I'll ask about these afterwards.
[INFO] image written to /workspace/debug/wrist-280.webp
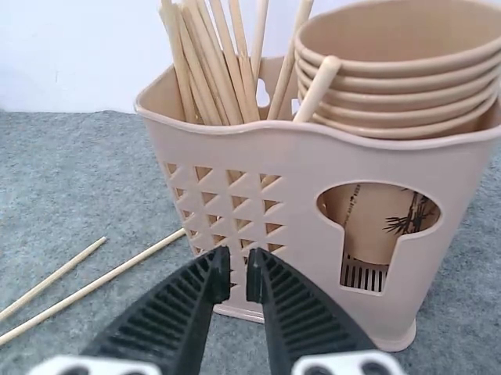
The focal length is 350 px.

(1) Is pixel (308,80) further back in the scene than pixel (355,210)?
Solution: No.
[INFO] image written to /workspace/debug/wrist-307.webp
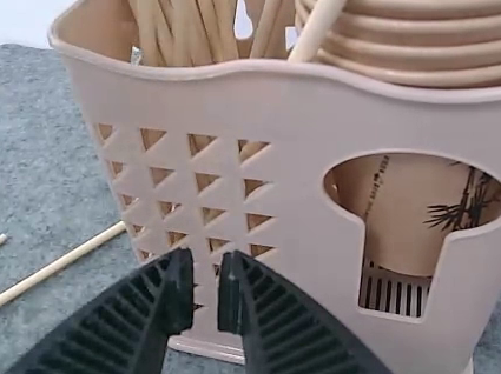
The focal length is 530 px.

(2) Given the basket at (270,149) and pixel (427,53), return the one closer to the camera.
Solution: Pixel (427,53).
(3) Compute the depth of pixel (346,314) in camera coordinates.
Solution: ~20.9 centimeters.
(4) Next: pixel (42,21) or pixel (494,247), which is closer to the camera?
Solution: Pixel (494,247).
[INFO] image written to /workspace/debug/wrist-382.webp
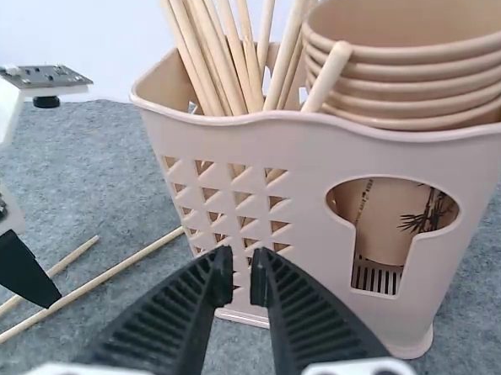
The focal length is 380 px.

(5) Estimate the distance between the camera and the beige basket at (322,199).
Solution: ~15.8 centimeters.
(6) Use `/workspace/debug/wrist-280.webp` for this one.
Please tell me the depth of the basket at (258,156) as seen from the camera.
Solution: ~14.8 centimeters.
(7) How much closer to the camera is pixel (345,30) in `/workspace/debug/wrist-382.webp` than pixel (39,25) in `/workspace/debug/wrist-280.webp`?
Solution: 28.5 centimeters.
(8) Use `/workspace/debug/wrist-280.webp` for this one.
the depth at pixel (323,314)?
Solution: ~9.4 centimeters.
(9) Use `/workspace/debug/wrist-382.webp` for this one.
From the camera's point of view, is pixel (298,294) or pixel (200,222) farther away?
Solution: Pixel (200,222).
